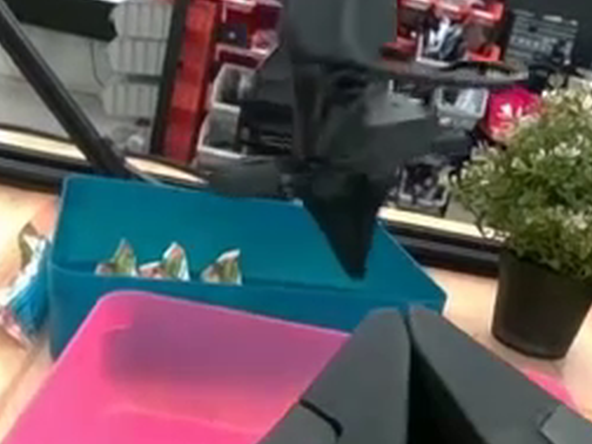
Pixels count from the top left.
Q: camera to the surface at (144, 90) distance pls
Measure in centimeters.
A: 271.5 cm
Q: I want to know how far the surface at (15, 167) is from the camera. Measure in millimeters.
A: 739 mm
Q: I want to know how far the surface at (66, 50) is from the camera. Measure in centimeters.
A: 348.3 cm
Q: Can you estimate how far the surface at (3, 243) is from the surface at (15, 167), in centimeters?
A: 14.8 cm
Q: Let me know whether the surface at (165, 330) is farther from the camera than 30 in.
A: no
